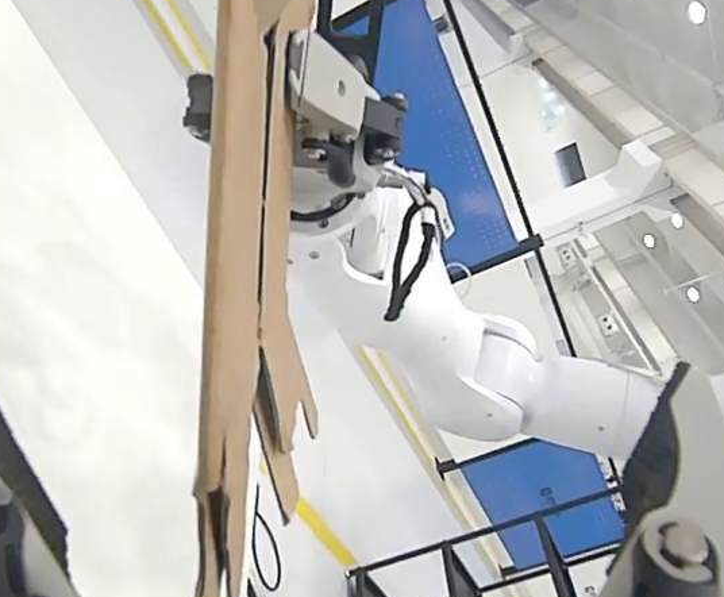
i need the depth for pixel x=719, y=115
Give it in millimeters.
5462 mm

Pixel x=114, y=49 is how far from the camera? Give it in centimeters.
231.6 cm

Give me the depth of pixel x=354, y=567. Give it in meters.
2.397 m

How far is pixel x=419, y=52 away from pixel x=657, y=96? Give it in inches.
158.7 in

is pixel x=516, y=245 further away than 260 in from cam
No

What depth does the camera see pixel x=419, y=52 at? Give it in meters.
2.972 m

